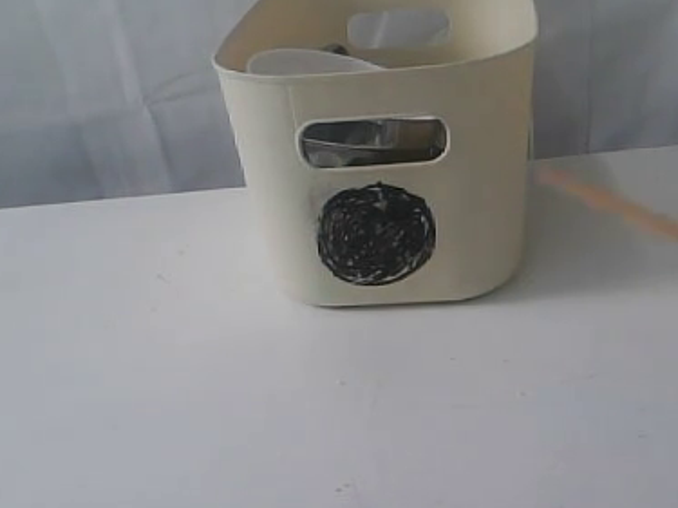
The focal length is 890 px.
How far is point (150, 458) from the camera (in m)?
0.426
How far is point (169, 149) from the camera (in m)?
0.771
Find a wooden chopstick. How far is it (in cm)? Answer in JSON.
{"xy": [592, 196], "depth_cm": 64.5}
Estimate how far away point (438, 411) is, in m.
0.438
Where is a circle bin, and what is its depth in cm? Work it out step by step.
Pixel: (386, 174)
Edges: (237, 148), (528, 130)
Apparent size = sqrt((528 - 237)^2 + (148 - 130)^2) = 292 px
True size: about 15.7 cm
Depth = focal length * true size / apparent size = 890 * 15.7 / 292 = 47.9 cm
